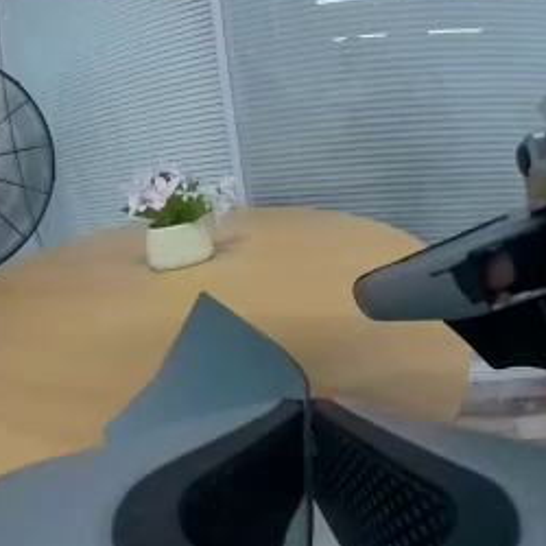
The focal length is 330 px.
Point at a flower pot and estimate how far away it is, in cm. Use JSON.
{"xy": [184, 245], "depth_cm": 56.7}
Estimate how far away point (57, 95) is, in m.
1.073
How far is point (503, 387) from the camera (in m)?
1.108
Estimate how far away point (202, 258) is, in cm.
59.2
